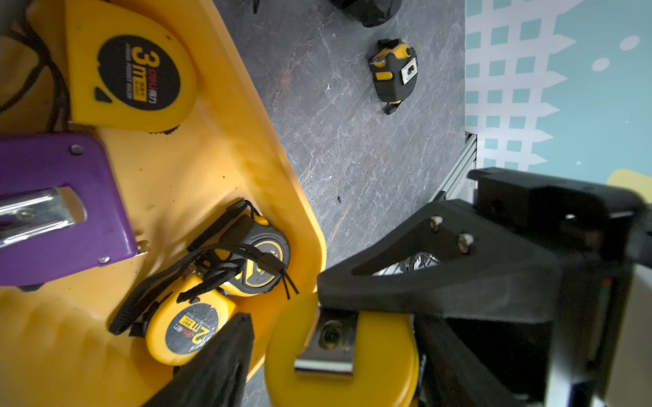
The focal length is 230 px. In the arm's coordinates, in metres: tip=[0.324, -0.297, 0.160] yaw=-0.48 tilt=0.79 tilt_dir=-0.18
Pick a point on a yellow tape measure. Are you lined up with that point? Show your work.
Yellow tape measure: at (381, 356)
Going straight down, the gripper lands at: (327, 327)
Offset right in the image ≈ -0.001 m
Offset up in the image ≈ 0.008 m, ignoring height (the point only appears below the landing spot because of the viewpoint)
Image right, in the arm's axes = (cos(yaw), sin(yaw)) = (cos(-0.48), sin(-0.48)) = (0.887, -0.462)
Image up, in the arm's axes = (-sin(yaw), cos(yaw)) = (0.462, 0.887)
Move = offset right × image right + offset up × image up = -0.001 × (0.887, -0.462) + 0.008 × (0.462, 0.887) = (0.003, 0.008) m
New position = tip + move = (0.324, -0.297) + (0.003, 0.008) = (0.327, -0.289) m
Length of the move = √(0.003² + 0.008²) = 0.009 m
Lined up (within 0.02 m)? 0.009 < 0.02, so yes
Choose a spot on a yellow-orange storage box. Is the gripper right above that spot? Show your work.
Yellow-orange storage box: at (282, 183)
Going straight down, the gripper lands at: (327, 327)
Offset right in the image ≈ 0.044 m, ignoring height (the point only appears left of the landing spot because of the viewpoint)
Offset up in the image ≈ 0.037 m
Image right, in the arm's axes = (cos(yaw), sin(yaw)) = (cos(-0.48), sin(-0.48)) = (0.887, -0.462)
Image up, in the arm's axes = (-sin(yaw), cos(yaw)) = (0.462, 0.887)
Move = offset right × image right + offset up × image up = 0.044 × (0.887, -0.462) + 0.037 × (0.462, 0.887) = (0.056, 0.012) m
New position = tip + move = (0.324, -0.297) + (0.056, 0.012) = (0.380, -0.285) m
Length of the move = √(0.056² + 0.012²) = 0.057 m
Lined up (within 0.02 m)? 0.057 ≥ 0.02, so no
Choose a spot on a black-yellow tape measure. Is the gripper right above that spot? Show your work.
Black-yellow tape measure: at (393, 74)
Going straight down, the gripper lands at: (327, 327)
Offset right in the image ≈ 0.211 m
Offset up in the image ≈ 0.138 m
Image right, in the arm's axes = (cos(yaw), sin(yaw)) = (cos(-0.48), sin(-0.48)) = (0.887, -0.462)
Image up, in the arm's axes = (-sin(yaw), cos(yaw)) = (0.462, 0.887)
Move = offset right × image right + offset up × image up = 0.211 × (0.887, -0.462) + 0.138 × (0.462, 0.887) = (0.251, 0.025) m
New position = tip + move = (0.324, -0.297) + (0.251, 0.025) = (0.575, -0.272) m
Length of the move = √(0.251² + 0.025²) = 0.252 m
Lined up (within 0.02 m)? 0.252 ≥ 0.02, so no
